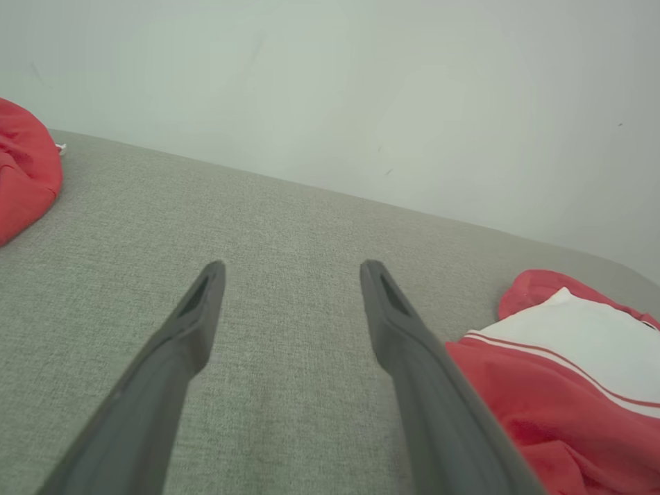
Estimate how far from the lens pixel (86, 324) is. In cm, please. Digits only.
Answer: 16.8
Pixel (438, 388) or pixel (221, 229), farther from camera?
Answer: pixel (221, 229)
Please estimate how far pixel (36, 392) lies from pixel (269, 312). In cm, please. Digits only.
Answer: 13.1
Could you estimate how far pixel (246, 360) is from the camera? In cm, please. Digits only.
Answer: 18.6
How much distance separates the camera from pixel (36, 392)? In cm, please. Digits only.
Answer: 13.5
